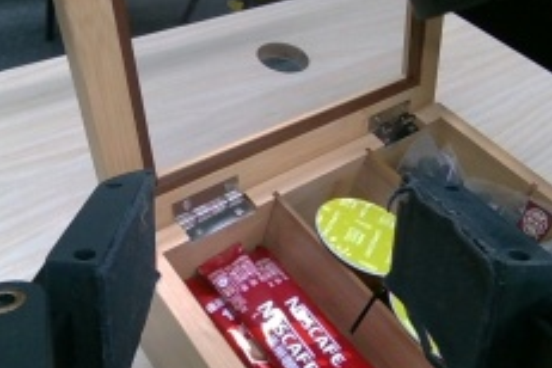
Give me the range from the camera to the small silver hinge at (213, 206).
Roughly 25.2 centimetres.
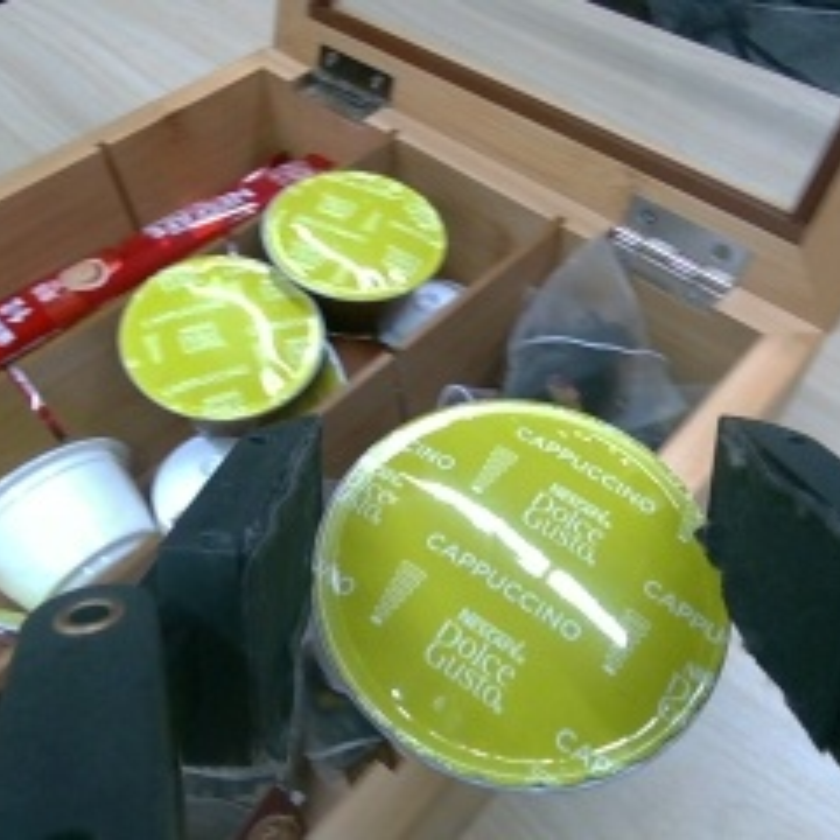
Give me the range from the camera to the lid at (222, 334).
Roughly 20.4 centimetres.
